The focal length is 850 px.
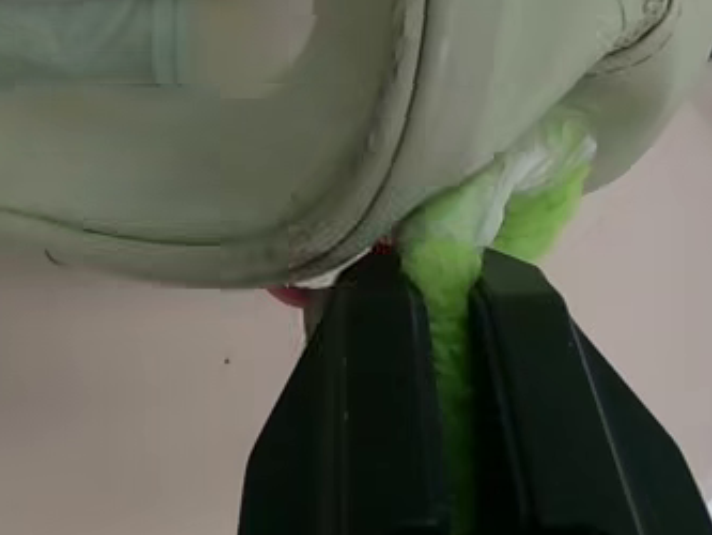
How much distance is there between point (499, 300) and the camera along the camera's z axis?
7.7cm

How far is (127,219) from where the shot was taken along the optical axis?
0.321 ft

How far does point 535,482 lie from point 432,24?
3.7 cm

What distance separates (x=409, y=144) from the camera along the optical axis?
0.244ft

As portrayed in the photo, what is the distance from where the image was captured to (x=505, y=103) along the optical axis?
8.1 cm

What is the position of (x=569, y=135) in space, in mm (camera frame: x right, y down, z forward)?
(27, -16, 105)

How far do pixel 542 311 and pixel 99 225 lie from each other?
5.4 cm

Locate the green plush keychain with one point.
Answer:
(518, 197)

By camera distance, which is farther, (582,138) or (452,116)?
(582,138)

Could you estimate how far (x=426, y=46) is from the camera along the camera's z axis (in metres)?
0.07

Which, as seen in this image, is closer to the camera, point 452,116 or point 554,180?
point 452,116

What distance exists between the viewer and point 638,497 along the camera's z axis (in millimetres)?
64

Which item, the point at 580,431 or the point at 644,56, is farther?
the point at 644,56

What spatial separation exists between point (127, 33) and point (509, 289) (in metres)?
0.14

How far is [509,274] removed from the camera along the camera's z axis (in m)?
0.08

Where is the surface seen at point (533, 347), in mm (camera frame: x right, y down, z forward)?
(15, 7, 73)

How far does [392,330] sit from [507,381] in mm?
10

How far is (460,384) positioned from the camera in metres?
0.08
